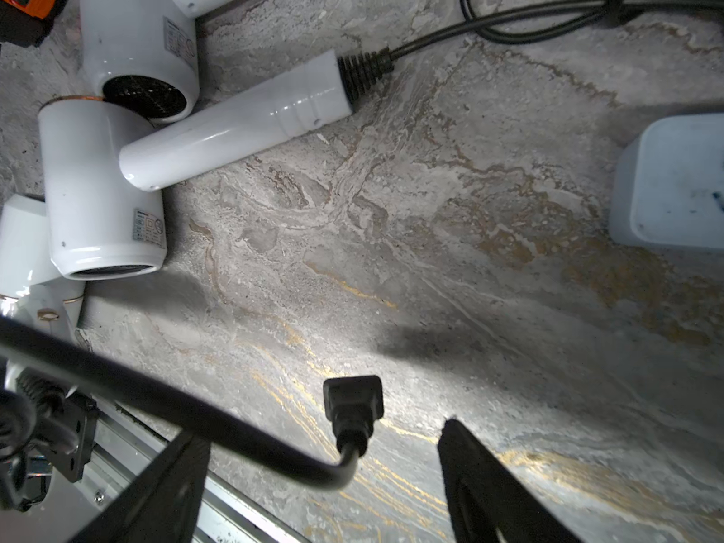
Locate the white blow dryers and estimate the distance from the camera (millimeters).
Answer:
[92,178], 195 millimeters

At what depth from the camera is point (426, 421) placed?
0.580 ft

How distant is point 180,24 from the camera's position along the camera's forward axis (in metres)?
0.20

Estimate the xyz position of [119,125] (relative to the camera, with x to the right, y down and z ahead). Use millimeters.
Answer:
(-184, -103, 207)

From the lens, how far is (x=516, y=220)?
167mm

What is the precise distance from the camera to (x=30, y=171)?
32.0cm

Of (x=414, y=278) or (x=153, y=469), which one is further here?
(x=414, y=278)

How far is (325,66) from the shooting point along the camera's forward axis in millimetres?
169

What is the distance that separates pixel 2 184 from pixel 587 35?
1.993 feet

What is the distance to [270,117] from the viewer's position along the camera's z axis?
17.9 cm

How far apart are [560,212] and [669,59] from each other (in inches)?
2.86

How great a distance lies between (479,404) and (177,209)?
0.26 m

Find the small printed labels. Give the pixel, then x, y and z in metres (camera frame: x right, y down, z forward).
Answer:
(148,231), at (-0.164, -0.029, 0.215)

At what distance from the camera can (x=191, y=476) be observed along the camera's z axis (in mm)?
71

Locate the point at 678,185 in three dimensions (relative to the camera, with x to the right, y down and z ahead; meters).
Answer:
(0.117, -0.030, 0.128)

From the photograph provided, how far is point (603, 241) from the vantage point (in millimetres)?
157

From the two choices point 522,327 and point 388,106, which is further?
point 388,106

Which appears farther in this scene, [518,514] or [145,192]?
[145,192]

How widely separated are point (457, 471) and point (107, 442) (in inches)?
12.77
